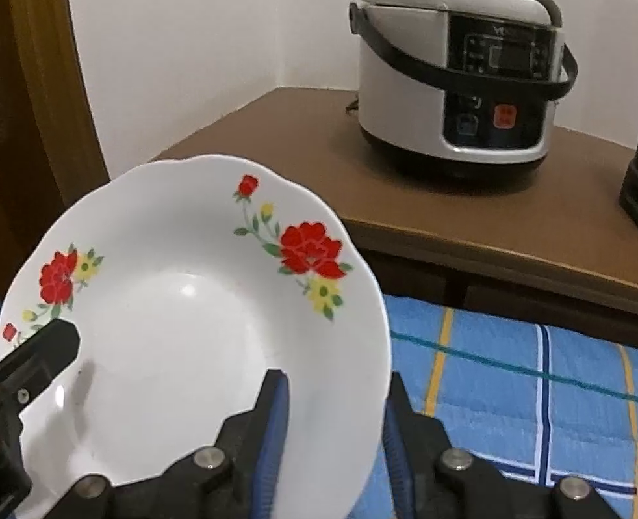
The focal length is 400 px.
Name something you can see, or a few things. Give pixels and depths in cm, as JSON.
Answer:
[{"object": "brown side table", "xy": [503, 216], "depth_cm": 32.6}, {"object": "blue cloth", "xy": [601, 424], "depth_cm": 20.5}, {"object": "rice cooker", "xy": [461, 66], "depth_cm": 27.9}]

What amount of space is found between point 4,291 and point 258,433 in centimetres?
56.8

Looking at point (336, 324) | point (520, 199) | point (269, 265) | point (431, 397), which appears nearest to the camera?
point (336, 324)

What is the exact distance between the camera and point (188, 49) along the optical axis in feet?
1.469

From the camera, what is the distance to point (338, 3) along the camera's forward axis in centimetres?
56.1

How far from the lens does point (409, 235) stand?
1.022 feet

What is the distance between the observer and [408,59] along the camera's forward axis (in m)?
0.289

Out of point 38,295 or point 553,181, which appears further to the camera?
point 553,181

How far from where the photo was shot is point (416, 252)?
0.317m

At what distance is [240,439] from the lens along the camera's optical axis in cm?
8.7

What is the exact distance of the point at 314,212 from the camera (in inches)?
5.34

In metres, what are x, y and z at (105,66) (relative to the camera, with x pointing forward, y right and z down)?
(0.337, -0.223, -0.204)

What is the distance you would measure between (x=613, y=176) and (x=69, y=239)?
1.843ft

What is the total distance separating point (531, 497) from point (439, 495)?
0.021 meters

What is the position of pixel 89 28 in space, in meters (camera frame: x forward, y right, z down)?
(0.299, -0.228, -0.233)

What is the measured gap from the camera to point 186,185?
0.515ft

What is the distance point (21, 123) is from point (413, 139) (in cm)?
37.8

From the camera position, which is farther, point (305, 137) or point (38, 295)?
point (305, 137)
